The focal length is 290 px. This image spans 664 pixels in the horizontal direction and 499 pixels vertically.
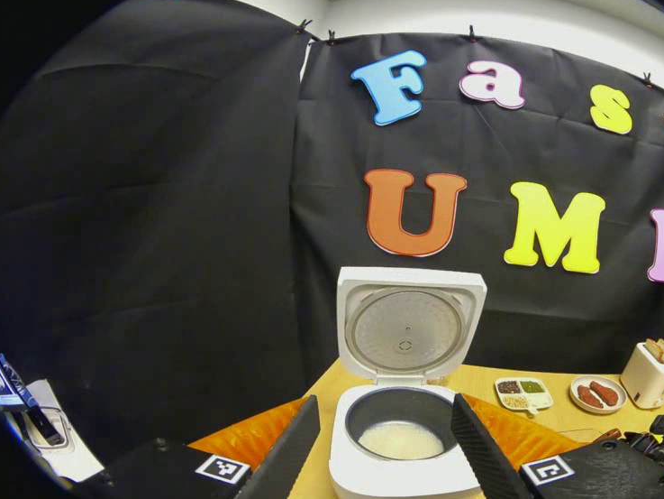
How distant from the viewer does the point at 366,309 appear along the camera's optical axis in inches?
17.39

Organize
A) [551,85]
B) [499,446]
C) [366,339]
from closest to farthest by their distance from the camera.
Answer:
[499,446], [366,339], [551,85]

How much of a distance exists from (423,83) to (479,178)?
0.443 m

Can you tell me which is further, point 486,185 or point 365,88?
point 365,88

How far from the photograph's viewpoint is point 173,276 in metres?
0.674

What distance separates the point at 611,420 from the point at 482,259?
69.3cm

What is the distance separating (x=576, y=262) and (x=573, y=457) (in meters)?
0.939

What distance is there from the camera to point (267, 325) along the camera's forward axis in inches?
35.77

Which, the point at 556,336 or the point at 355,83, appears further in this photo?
the point at 355,83

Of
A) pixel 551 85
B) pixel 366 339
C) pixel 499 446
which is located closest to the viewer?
pixel 499 446

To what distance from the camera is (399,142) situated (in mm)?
878

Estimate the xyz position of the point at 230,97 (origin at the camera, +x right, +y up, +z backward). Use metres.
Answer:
(-0.335, 0.515, -0.719)

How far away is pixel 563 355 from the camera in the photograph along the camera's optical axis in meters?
0.682

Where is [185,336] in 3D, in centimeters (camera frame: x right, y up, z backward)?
(-42.3, -25.2, -69.6)

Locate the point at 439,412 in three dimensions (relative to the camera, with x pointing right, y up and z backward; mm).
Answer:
(183, -342, -423)

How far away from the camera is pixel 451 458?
0.853 feet

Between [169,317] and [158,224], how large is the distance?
0.880 feet

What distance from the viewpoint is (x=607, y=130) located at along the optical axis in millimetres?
554

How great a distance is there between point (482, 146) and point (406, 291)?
0.677 metres

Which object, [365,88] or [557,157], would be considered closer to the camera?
[557,157]

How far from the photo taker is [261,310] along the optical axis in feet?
2.941

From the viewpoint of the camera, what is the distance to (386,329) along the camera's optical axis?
18.00 inches

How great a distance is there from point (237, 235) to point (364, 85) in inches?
28.94
